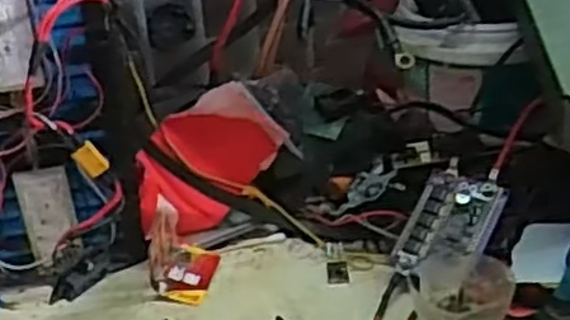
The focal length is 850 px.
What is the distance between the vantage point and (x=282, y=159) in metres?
0.736

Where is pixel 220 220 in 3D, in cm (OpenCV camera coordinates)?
(-5.4, 5.0, 69.9)

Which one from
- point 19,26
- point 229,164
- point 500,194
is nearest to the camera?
point 19,26

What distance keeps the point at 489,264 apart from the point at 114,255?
0.285 metres

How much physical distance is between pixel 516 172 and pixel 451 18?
13.5 cm

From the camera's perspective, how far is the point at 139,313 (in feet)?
2.065

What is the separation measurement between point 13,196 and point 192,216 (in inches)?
5.65

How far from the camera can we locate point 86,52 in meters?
0.582

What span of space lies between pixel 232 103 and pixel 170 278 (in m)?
0.148

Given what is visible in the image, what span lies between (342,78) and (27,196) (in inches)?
13.04

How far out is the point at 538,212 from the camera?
62.2 cm

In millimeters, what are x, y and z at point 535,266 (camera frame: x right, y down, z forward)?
(163, 70, 579)

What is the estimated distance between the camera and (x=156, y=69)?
0.763 meters

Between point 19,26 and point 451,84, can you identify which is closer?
point 19,26

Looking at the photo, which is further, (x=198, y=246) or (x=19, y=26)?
(x=198, y=246)

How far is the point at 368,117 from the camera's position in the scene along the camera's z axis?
2.341 ft

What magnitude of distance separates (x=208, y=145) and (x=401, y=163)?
0.158 metres

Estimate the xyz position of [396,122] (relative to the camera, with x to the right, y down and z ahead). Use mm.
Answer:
(98, -33, 767)

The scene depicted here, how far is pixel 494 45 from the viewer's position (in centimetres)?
68.5

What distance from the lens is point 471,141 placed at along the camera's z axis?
0.695 m

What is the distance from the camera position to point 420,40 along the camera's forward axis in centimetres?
70.4

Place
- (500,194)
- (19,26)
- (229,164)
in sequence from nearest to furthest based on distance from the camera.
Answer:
(19,26), (500,194), (229,164)
